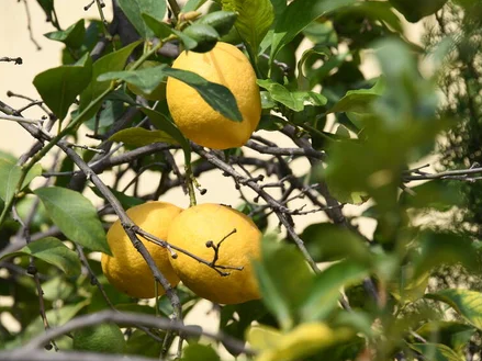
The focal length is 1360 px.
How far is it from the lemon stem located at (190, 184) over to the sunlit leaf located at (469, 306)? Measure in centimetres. Around 26.4 centimeters.
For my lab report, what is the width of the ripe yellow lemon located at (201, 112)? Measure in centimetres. That'd be about 7.1 centimeters.
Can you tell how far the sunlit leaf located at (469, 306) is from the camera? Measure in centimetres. Close to 117.5 centimeters.
